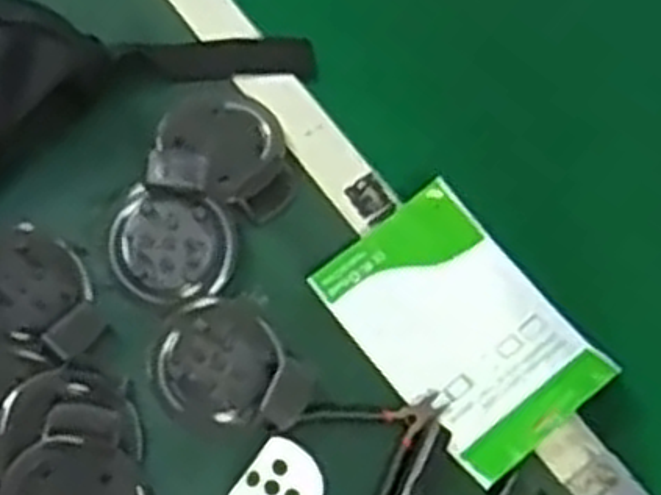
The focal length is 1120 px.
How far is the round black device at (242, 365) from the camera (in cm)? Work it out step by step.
Endpoints: (150, 376), (311, 376)
Actual size ≈ 10.3 cm
Size in pixels = 311 − 150 = 161 px
Distance = focal length × actual size / size in pixels = 1120 × 10.3 / 161 = 71.7 cm
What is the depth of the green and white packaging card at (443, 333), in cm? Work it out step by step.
Endpoints: (374, 226), (554, 430)
Actual size ≈ 17.8 cm
Size in pixels = √((554 − 374)² + (430 − 226)²) = 272 px
Distance = focal length × actual size / size in pixels = 1120 × 17.8 / 272 = 73.3 cm
